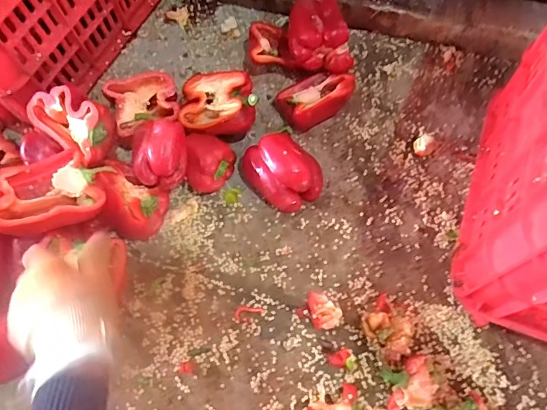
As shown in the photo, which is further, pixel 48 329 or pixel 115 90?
pixel 115 90

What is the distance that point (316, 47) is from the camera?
0.551 metres

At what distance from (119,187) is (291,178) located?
0.677 ft

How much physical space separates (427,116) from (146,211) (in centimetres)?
40.5

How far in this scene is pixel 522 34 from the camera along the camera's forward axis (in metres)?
0.569

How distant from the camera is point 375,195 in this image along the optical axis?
0.555 m

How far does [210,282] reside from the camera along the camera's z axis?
52.1cm

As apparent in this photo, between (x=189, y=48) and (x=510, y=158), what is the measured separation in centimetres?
46.9

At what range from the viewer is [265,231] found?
542 millimetres

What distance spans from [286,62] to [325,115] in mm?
108

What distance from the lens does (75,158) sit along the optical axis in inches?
18.46

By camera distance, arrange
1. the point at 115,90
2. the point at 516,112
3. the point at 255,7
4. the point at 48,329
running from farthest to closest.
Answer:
the point at 255,7 → the point at 115,90 → the point at 516,112 → the point at 48,329

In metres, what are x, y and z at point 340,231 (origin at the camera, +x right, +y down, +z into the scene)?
(0.086, 0.034, 0.541)

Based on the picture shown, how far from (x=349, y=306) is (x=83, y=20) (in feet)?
1.683

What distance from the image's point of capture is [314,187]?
53.6cm

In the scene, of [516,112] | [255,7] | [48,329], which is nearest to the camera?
[48,329]

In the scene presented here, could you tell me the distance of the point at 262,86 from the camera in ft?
2.018

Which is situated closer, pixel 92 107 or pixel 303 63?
pixel 92 107

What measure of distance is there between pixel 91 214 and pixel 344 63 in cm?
37.7

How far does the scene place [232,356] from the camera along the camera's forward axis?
491mm

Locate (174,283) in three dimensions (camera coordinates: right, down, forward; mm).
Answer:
(-124, 99, 524)

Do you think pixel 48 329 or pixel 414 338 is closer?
pixel 48 329

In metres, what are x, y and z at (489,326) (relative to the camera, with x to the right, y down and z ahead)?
(0.256, 0.144, 0.496)
